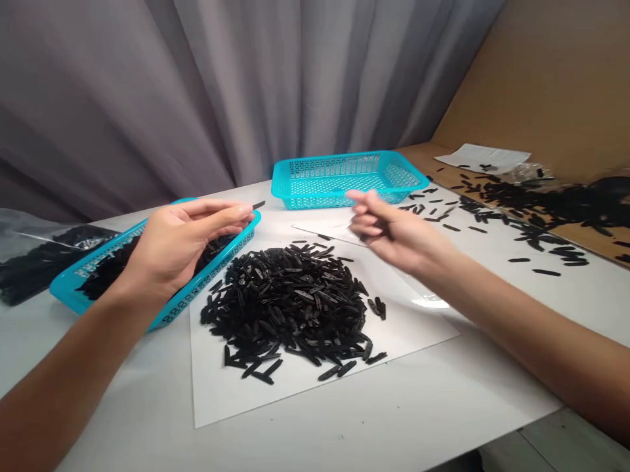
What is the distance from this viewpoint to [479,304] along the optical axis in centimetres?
21.1

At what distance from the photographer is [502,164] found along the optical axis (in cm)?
51.0

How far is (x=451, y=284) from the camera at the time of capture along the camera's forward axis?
0.711ft

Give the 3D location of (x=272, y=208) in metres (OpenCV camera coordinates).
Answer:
(-0.093, -0.081, 0.434)

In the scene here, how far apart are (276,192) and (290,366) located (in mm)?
350

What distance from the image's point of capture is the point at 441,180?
49.5 cm

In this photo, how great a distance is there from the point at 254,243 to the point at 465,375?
322mm

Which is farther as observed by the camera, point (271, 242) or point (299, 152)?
point (299, 152)

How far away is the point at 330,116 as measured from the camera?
0.447 metres

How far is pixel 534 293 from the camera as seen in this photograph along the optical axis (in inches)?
11.87

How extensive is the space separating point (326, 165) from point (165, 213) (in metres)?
0.438

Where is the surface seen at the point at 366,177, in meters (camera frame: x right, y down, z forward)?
(0.120, -0.190, 0.522)

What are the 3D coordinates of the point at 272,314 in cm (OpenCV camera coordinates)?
(-5.0, 11.9, 23.3)

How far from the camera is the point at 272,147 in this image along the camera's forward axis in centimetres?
47.5

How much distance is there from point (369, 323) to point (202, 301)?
0.224 m

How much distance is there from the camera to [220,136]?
38.3 centimetres

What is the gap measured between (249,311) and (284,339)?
57 millimetres

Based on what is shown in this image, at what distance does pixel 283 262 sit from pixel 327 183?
307 mm

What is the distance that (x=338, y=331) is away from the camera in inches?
9.42
